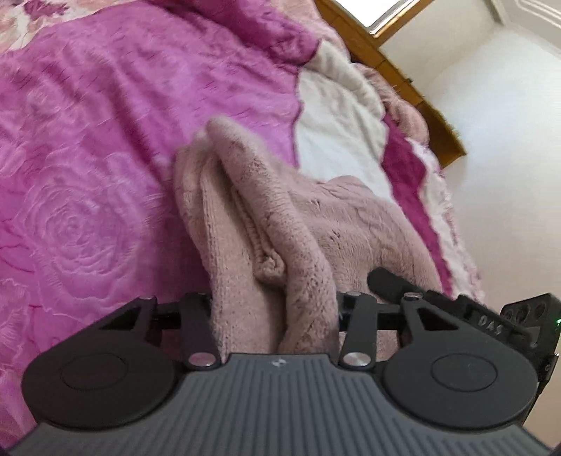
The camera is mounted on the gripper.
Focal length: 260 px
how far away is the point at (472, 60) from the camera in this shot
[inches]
73.9in
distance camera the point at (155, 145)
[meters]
0.196m
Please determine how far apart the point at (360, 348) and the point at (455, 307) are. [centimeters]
11.5cm
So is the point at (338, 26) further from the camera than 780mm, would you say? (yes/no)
yes
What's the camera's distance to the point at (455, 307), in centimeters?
13.3cm
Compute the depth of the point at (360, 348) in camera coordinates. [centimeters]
6.4cm
